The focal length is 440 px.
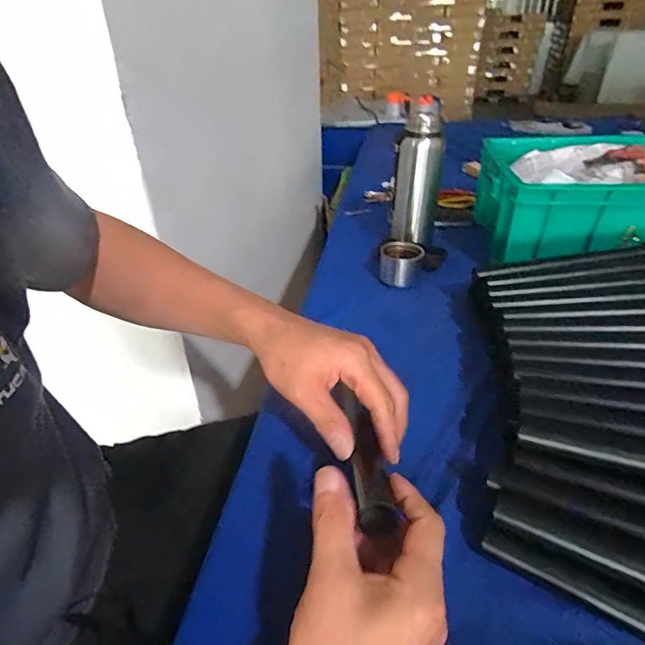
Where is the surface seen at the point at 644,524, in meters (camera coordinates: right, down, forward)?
(0.218, 0.138, 0.306)

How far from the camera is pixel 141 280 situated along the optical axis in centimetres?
39.3

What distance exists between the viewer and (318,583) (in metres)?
0.22

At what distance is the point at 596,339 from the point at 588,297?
0.07 metres

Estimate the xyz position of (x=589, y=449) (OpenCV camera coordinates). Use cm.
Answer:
(19.7, 9.5, 33.4)

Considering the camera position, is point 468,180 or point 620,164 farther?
point 468,180

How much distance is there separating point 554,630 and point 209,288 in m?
0.35

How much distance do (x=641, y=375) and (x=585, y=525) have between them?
0.531 ft

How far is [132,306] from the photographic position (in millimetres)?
408

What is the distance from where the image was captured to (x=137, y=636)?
1.200ft

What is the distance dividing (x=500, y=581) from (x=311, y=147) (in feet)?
5.39

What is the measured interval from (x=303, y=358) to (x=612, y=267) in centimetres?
43.2

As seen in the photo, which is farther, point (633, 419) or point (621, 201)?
point (621, 201)

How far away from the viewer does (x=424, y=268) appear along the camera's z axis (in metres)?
0.71

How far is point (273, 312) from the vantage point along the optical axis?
0.36m

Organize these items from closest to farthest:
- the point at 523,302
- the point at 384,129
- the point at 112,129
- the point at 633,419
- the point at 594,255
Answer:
the point at 633,419, the point at 523,302, the point at 594,255, the point at 112,129, the point at 384,129

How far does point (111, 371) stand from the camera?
2.474 ft

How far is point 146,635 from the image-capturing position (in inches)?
14.48

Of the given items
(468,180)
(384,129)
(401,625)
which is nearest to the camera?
(401,625)

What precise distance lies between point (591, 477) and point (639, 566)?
0.209 feet

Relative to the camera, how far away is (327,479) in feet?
0.84

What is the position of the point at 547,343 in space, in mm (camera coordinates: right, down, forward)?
(221, 21, 445)

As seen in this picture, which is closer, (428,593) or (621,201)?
(428,593)
